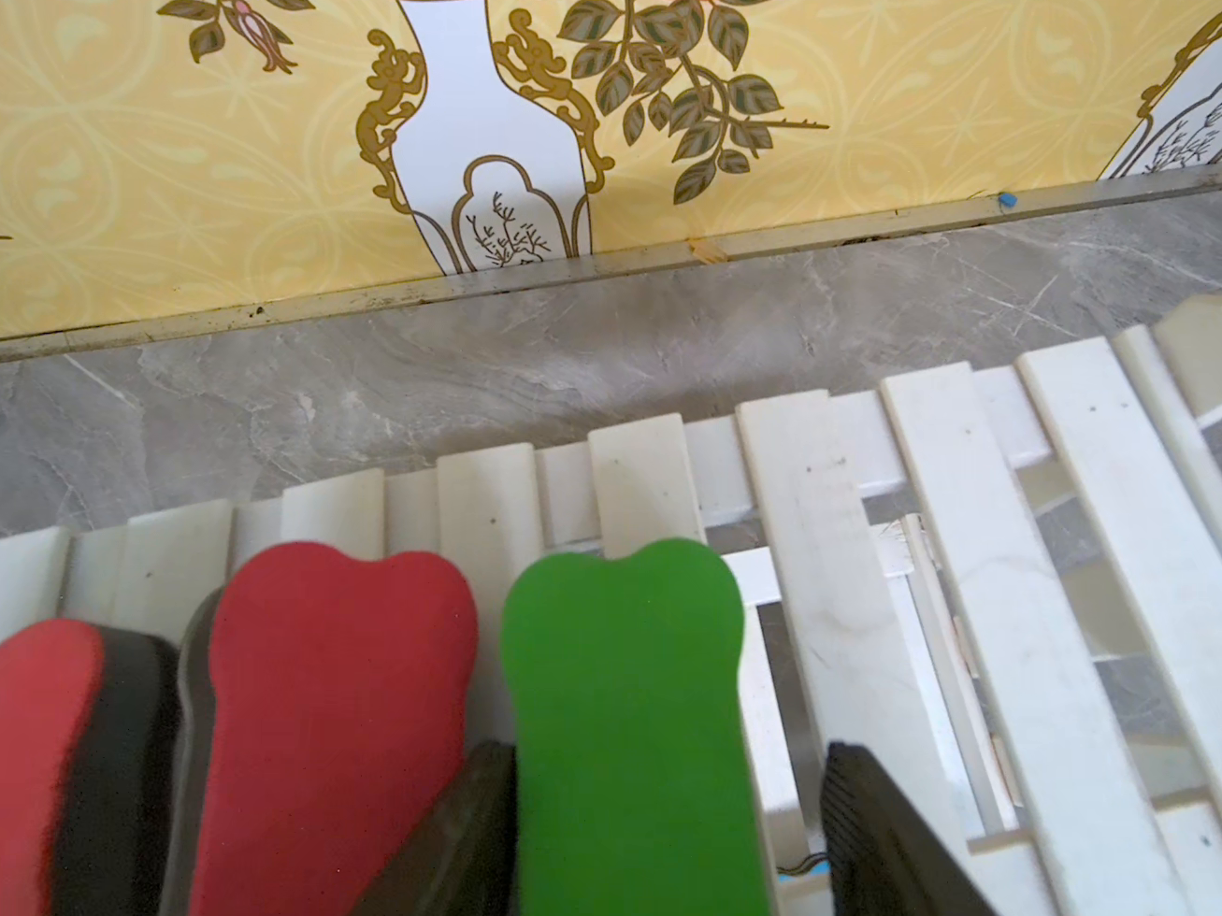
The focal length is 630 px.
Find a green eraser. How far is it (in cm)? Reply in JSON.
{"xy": [622, 658], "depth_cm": 9.5}
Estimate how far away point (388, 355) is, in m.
0.466
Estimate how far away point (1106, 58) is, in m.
0.430
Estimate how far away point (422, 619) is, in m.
0.099
